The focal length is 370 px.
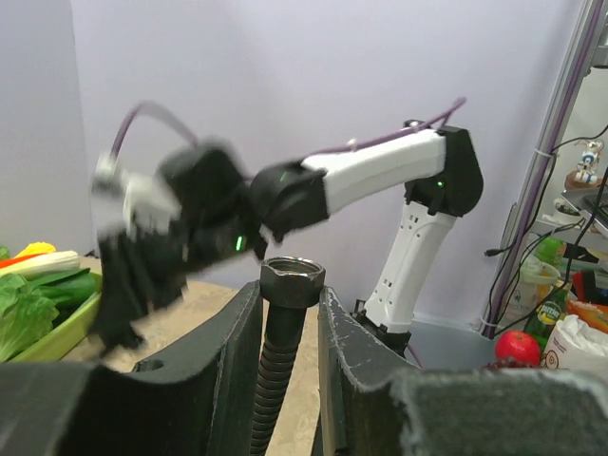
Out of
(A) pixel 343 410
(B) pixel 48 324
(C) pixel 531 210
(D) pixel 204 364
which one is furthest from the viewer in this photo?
(C) pixel 531 210

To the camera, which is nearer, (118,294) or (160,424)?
(160,424)

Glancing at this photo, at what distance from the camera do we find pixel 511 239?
767 millimetres

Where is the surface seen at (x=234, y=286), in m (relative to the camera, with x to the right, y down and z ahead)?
(-0.197, 0.144, 0.962)

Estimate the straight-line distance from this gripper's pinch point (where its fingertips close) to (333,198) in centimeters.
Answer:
26.5

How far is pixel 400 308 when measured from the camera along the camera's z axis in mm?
555

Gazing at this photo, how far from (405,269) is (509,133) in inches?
15.59

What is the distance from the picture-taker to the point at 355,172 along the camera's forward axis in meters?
0.41

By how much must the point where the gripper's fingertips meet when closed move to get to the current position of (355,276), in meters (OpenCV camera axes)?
(0.118, 0.086, 0.747)

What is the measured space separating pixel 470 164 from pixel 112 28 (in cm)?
81.4

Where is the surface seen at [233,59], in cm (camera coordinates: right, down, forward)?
(-16.3, -36.3, 78.0)

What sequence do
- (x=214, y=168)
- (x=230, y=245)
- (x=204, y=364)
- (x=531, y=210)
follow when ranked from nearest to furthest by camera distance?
(x=204, y=364) → (x=214, y=168) → (x=230, y=245) → (x=531, y=210)

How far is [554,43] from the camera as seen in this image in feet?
2.15

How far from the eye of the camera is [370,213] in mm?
834

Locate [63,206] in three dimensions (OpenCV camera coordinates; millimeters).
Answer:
(-601, -59, 893)

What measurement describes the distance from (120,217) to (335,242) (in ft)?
1.89

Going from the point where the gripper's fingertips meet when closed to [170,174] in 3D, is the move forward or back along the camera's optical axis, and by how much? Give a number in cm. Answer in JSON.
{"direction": "forward", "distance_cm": 17.9}

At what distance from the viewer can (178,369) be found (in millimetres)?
68

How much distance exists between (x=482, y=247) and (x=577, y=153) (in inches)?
9.96

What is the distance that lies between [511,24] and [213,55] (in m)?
0.58

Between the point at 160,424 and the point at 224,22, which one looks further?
the point at 224,22

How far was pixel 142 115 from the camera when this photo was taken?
2.847ft

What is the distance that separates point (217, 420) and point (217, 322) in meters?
0.04

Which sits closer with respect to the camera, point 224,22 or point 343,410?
point 343,410

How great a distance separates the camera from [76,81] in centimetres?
86.4

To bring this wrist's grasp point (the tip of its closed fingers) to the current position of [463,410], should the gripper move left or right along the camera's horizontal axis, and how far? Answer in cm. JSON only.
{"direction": "right", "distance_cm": 2.1}

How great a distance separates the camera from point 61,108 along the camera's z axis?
83.8 centimetres
